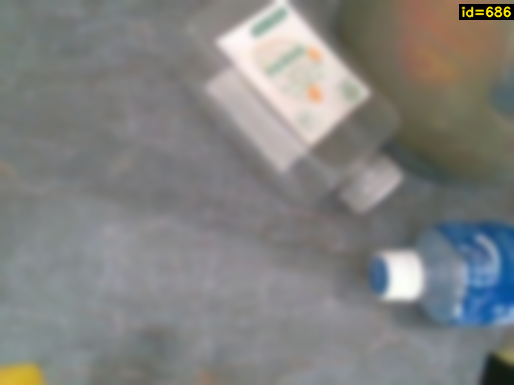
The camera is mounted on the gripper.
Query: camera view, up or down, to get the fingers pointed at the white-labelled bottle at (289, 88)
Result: Up
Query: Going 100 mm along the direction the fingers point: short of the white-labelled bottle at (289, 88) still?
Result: Yes
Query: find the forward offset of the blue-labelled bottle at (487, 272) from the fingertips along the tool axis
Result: 148 mm
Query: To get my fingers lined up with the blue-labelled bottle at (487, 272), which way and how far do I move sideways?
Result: 131 mm right
